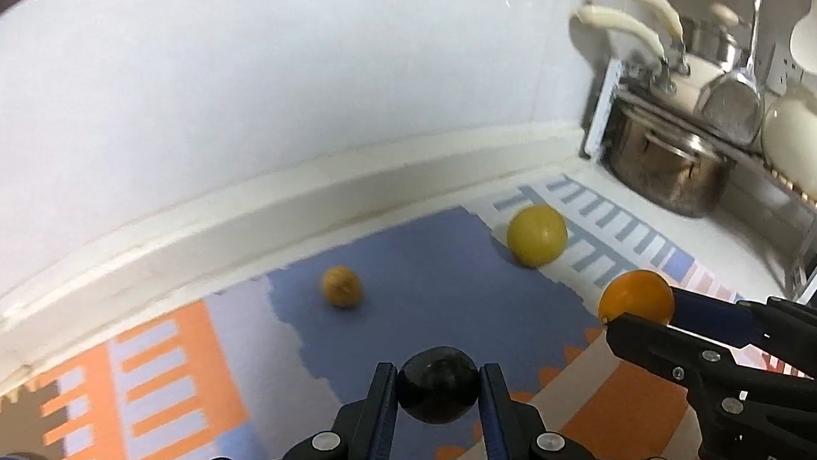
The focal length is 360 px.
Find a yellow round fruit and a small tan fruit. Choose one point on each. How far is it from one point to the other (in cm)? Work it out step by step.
Yellow round fruit: pixel (536, 235), depth ≈ 26.7 cm
Small tan fruit: pixel (341, 286), depth ≈ 22.7 cm
Difference across the image ≈ 14.2 cm
Depth difference = 26.7 − 22.7 = 4.0 cm
Total distance = √(difference across the image² + depth difference²) = √(14.2² + 4.0²) = 14.8 cm
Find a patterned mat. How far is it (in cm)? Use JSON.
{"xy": [430, 281], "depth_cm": 26.7}
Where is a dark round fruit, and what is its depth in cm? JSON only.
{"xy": [439, 391], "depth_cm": 10.8}
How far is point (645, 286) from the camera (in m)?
0.145
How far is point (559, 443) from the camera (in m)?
0.073
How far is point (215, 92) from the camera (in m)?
0.182
